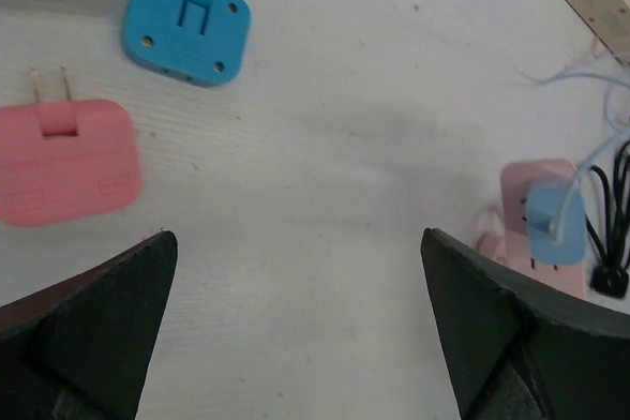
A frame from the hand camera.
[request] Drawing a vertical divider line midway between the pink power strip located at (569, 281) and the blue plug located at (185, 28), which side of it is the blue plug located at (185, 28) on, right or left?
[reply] left
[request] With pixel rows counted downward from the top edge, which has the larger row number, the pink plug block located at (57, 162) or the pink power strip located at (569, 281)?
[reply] the pink power strip
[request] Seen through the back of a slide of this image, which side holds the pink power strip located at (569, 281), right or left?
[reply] left
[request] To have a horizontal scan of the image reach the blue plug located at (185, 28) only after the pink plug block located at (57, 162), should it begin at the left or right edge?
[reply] left
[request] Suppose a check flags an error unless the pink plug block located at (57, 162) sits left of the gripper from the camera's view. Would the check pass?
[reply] yes
